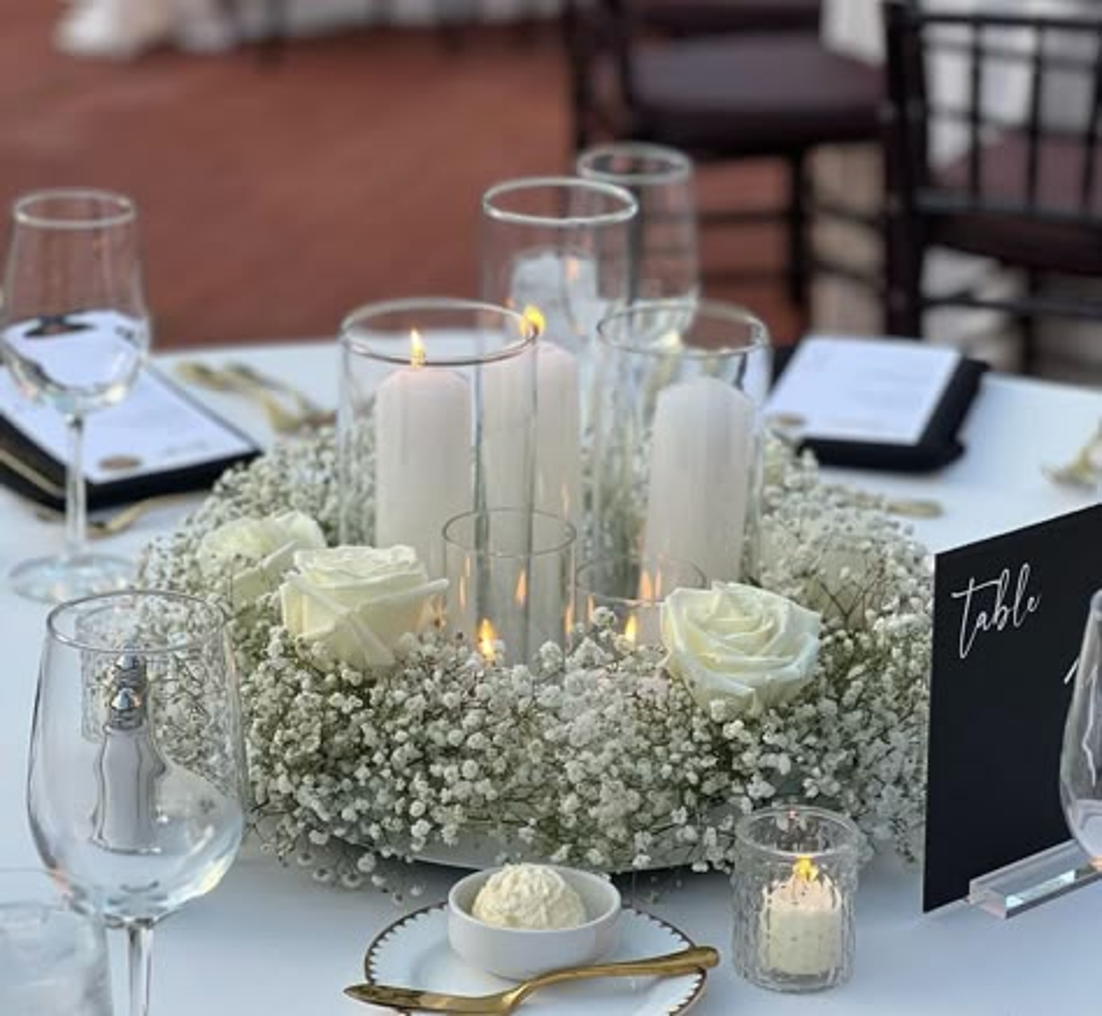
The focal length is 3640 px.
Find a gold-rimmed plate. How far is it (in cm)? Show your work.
Pixel: (584, 998)
Opposite edges: (366, 956), (703, 982)
Size in pixels = √((703 − 366)² + (982 − 956)²) = 338 px
True size ≈ 17.8 cm
Depth = focal length × true size / size in pixels = 3640 × 17.8 / 338 = 191.7 cm
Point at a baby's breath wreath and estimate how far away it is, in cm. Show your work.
Pixel: (575, 712)
Opposite edges: (247, 712), (924, 698)
Size in pixels = √((924 − 247)² + (712 − 698)²) = 677 px
True size ≈ 37.1 cm
Depth = focal length × true size / size in pixels = 3640 × 37.1 / 677 = 199.5 cm
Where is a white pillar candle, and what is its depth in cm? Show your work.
Pixel: (421, 459)
Opposite edges: (426, 368), (428, 575)
Size in pixels = √((428 − 426)² + (575 − 368)²) = 207 px
True size ≈ 12.2 cm
Depth = focal length × true size / size in pixels = 3640 × 12.2 / 207 = 214.5 cm
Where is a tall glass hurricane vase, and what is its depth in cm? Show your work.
Pixel: (561, 294)
Opposite edges: (556, 177), (566, 517)
Size in pixels = √((566 − 556)² + (517 − 177)²) = 340 px
True size ≈ 23.1 cm
Depth = focal length × true size / size in pixels = 3640 × 23.1 / 340 = 247.3 cm
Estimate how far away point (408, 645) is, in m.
2.022
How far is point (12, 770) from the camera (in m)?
2.143
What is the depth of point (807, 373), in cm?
282.3
